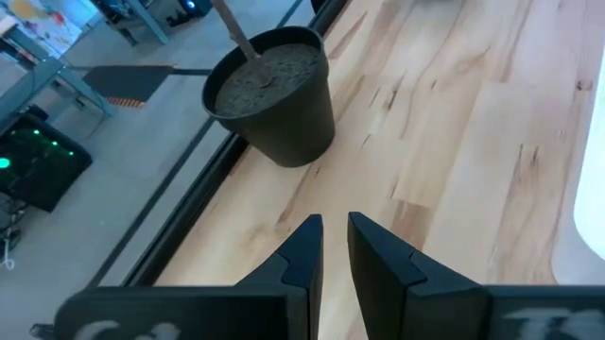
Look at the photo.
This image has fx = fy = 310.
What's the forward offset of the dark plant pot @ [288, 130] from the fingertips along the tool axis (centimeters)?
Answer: The dark plant pot @ [288, 130]: 17.1 cm.
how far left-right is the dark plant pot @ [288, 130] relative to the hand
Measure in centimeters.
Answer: My estimate is 2.5 cm left.
